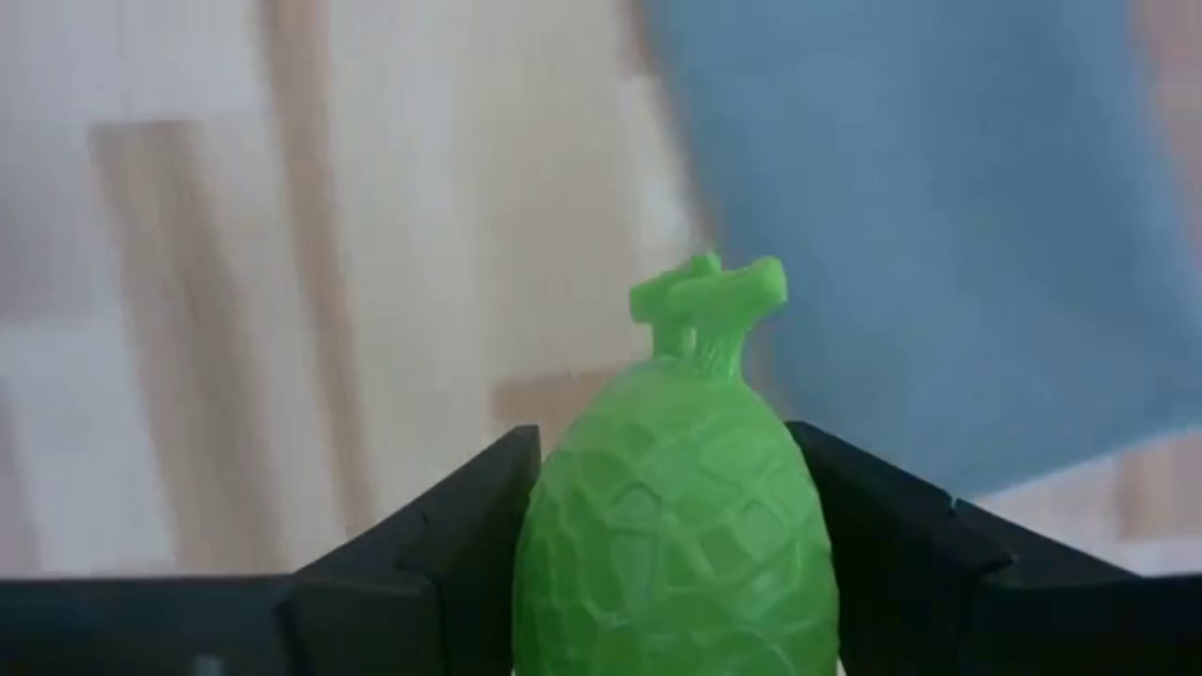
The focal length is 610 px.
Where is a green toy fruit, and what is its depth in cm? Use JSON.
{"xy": [673, 584], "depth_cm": 6.7}
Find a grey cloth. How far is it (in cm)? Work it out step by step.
Pixel: (921, 132)
Edge pixels: (780, 255), (1161, 151)
Size in the image = sqrt((1161 - 780)^2 + (255 - 151)^2) = 395 px
Physical size ≈ 8.5 cm
Distance = focal length * physical size / size in the image = 610 * 8.5 / 395 = 13.1 cm
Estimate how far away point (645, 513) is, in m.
0.07
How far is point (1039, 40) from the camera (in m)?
0.14
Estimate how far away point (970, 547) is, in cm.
6.2
